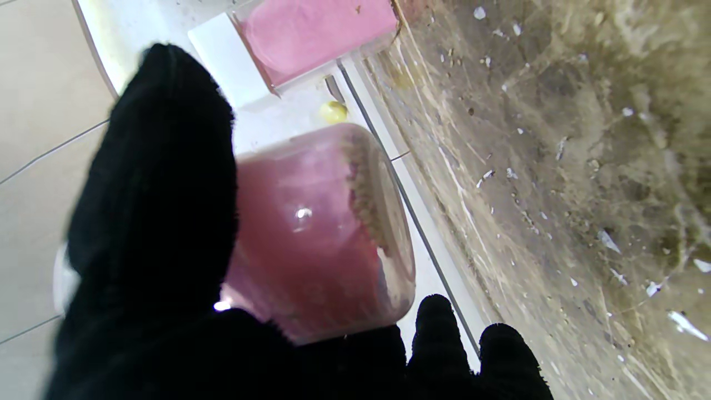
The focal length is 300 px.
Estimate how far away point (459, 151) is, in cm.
22.9
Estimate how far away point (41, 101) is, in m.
0.478
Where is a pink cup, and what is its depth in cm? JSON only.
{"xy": [317, 234], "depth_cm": 8.5}
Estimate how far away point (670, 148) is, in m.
0.080
